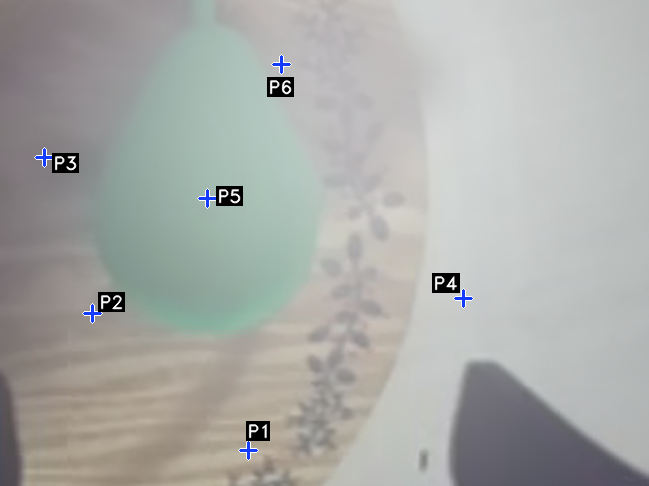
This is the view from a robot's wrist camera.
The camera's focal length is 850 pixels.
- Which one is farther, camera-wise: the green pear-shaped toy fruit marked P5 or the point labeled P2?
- The point labeled P2.
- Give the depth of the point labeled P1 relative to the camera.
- Its depth is about 27.3 centimetres.
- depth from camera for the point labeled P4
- The depth is 29.0 centimetres.
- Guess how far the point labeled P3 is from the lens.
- Approximately 23.6 centimetres.
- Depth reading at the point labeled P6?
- 24.3 centimetres or so.
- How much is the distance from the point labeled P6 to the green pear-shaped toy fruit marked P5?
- Straight line: 6.0 centimetres.
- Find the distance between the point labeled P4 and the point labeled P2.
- approx 12.5 centimetres
